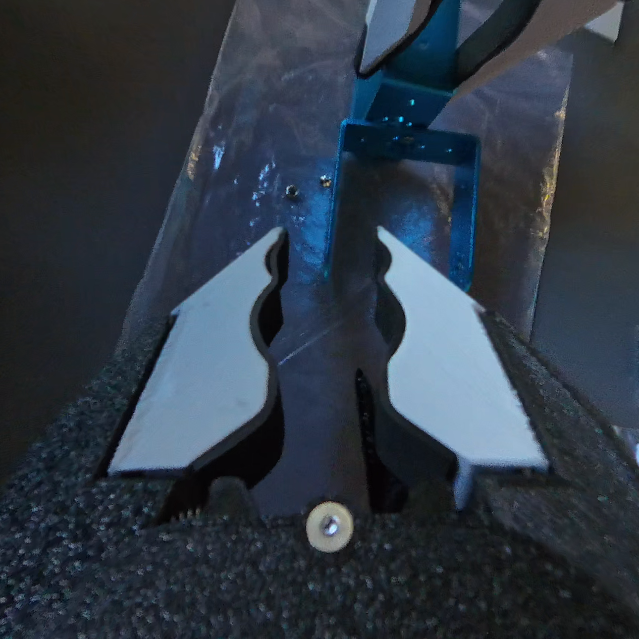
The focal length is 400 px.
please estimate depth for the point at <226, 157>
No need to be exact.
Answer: approx. 17 centimetres
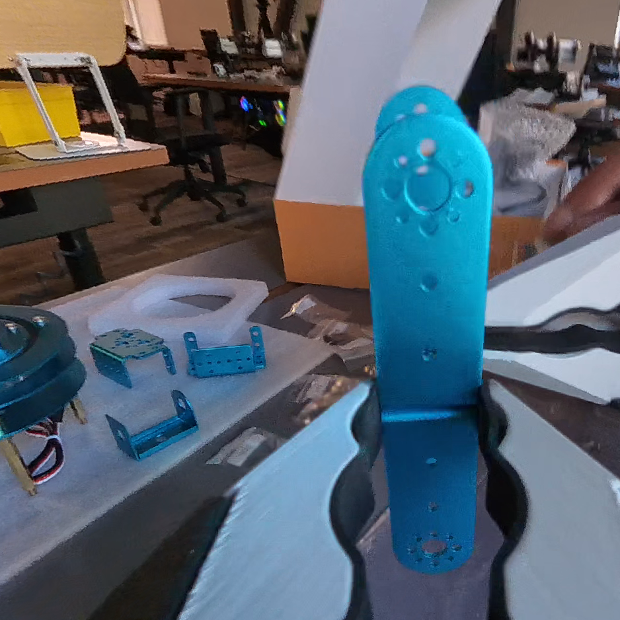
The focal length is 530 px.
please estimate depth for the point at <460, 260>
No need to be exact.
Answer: approx. 11 centimetres
